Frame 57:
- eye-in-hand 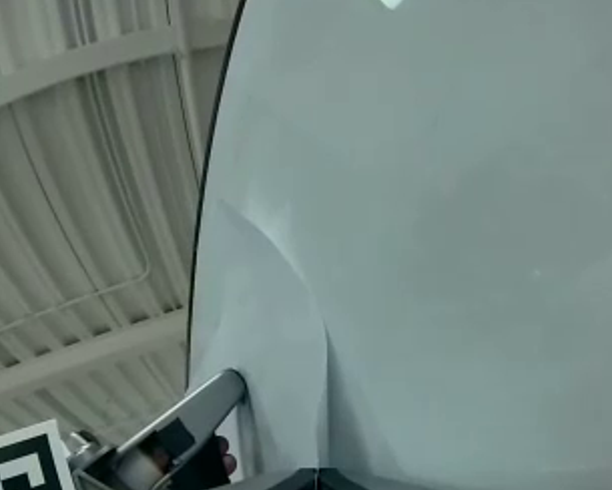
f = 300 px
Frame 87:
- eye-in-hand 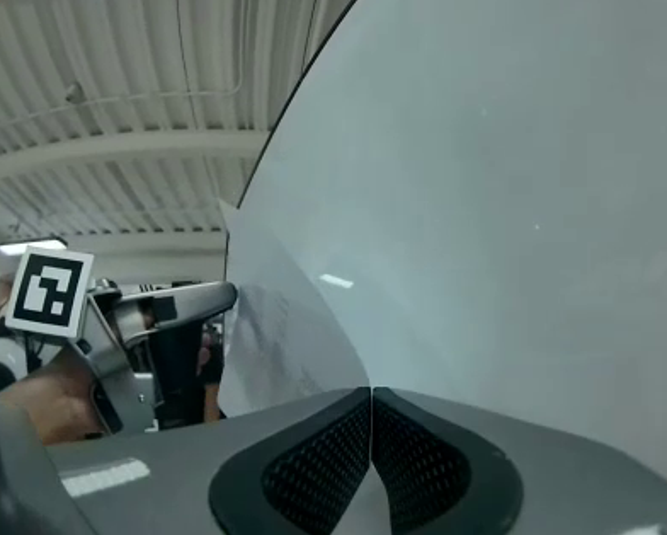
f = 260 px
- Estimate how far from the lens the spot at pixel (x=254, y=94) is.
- about 159.2 centimetres
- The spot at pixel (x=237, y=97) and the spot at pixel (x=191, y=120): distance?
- about 42.7 centimetres
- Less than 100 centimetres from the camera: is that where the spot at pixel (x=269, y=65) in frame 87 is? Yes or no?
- no
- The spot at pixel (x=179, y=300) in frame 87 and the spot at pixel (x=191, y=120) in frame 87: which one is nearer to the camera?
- the spot at pixel (x=179, y=300) in frame 87
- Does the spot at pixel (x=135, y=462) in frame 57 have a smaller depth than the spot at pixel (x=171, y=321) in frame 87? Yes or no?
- yes
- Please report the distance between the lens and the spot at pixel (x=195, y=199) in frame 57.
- about 166.2 centimetres
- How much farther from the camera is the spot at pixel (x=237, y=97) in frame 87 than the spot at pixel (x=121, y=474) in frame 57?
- 148.2 centimetres
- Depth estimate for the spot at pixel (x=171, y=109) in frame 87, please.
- about 159.5 centimetres
